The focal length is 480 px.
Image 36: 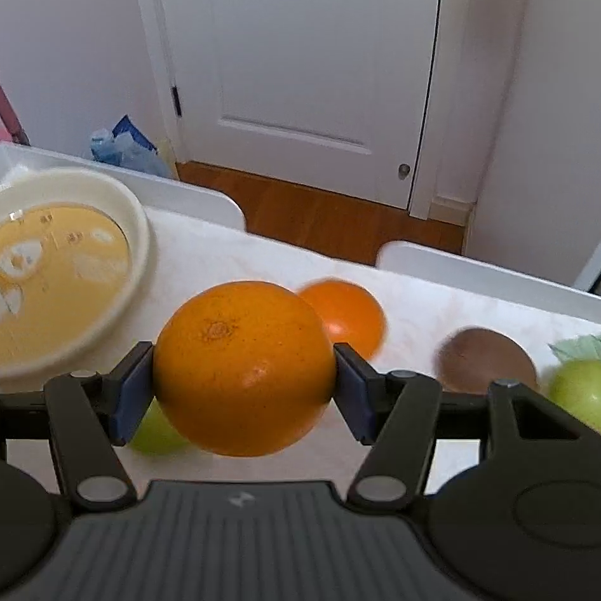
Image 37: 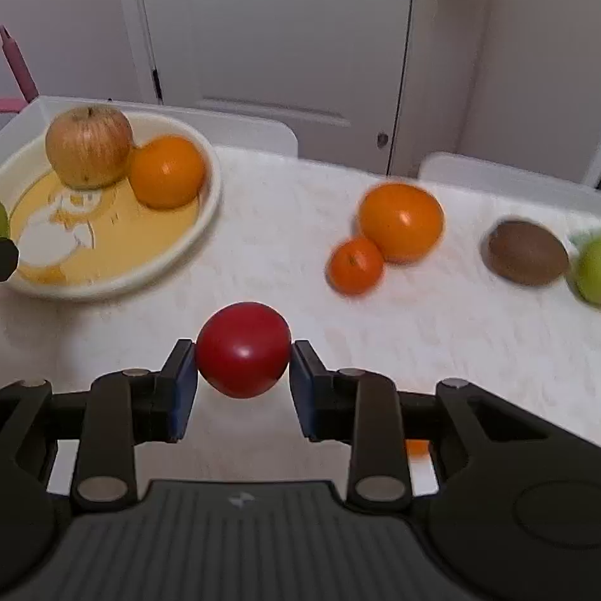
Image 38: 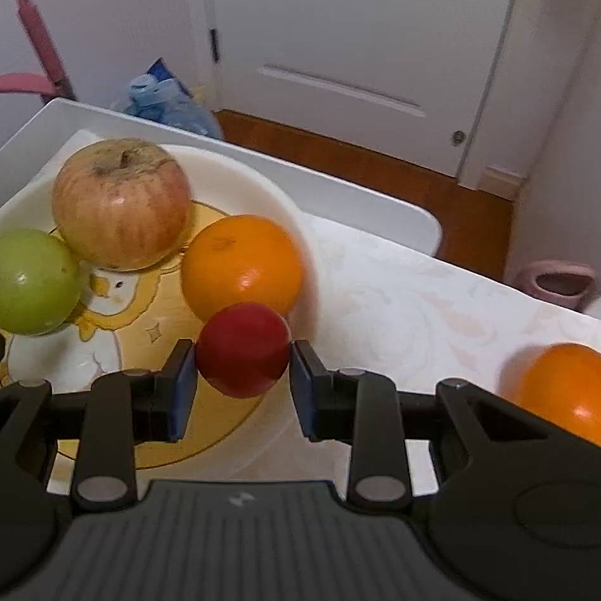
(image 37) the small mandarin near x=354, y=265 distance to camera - 11.4 in
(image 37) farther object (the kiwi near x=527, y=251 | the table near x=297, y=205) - the table
